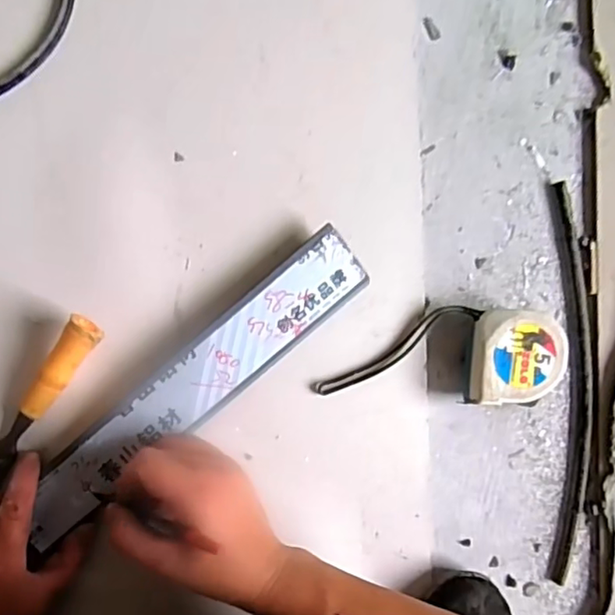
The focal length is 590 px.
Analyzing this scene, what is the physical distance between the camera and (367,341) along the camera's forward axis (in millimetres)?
458

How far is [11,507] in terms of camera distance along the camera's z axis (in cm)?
35.0

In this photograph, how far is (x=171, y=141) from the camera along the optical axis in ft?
1.423

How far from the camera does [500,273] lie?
493 millimetres

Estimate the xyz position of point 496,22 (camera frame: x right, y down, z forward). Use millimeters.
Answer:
(125, -193, 498)

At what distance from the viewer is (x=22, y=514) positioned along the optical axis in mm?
353

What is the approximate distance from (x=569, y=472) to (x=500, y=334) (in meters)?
0.142

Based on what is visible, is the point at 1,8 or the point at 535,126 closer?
the point at 1,8

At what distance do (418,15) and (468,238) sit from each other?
0.518 feet

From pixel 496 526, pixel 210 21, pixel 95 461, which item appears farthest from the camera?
pixel 496 526

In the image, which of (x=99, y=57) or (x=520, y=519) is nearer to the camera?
(x=99, y=57)

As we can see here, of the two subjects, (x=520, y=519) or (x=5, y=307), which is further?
(x=520, y=519)

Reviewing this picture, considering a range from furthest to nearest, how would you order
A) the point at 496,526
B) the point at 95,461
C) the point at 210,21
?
the point at 496,526 → the point at 210,21 → the point at 95,461

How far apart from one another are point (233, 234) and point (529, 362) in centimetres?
23.4

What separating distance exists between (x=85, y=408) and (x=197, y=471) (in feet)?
0.387

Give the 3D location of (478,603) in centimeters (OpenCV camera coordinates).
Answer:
(13.0, 22.9, 44.6)

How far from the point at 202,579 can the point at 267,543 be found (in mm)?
47

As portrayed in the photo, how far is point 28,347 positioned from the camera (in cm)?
40.1

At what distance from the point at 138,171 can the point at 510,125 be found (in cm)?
27.4

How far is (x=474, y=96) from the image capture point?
0.491m

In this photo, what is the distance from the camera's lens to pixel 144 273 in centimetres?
42.3

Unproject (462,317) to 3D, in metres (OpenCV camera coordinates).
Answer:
(0.110, 0.013, 0.475)

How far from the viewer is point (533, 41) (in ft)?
1.650
